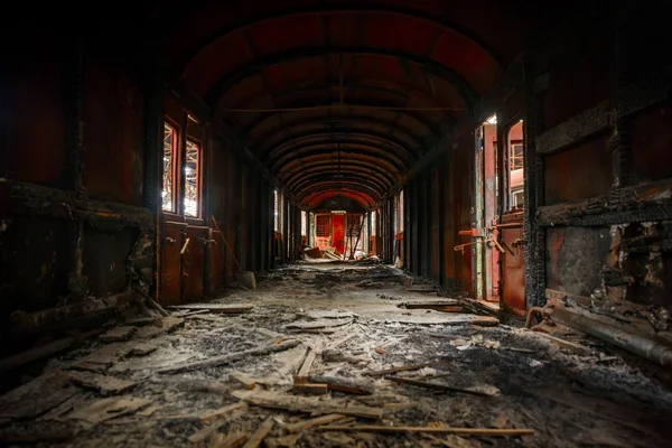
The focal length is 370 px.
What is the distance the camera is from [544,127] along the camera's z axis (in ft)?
18.0

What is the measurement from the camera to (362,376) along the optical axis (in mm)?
3580

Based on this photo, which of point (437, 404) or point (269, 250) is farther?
point (269, 250)

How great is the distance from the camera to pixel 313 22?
270 inches

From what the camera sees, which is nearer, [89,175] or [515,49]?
[89,175]

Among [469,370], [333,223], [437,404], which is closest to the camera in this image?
[437,404]

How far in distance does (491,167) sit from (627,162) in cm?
387

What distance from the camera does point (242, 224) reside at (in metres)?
11.3

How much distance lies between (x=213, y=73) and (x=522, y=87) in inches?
232

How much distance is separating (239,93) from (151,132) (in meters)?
3.12

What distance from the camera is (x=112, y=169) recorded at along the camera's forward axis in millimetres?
5285

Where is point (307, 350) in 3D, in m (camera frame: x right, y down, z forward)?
(-0.35, 1.54, 4.49)

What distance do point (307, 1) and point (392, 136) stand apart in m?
7.08

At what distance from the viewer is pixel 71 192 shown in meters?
4.40

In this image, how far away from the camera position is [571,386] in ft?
10.9

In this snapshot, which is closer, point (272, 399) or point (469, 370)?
point (272, 399)

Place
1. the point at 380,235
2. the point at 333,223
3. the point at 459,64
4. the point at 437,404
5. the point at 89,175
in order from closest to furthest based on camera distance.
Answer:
the point at 437,404 → the point at 89,175 → the point at 459,64 → the point at 380,235 → the point at 333,223

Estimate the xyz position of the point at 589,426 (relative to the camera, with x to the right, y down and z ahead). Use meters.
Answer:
(1.81, 1.44, 2.62)

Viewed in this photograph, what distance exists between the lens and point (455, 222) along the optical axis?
934cm

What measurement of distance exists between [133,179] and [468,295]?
7.09m

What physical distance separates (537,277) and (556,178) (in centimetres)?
147

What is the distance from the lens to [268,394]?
314 centimetres

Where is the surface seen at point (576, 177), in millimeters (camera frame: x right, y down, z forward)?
(3136, -607, 4809)
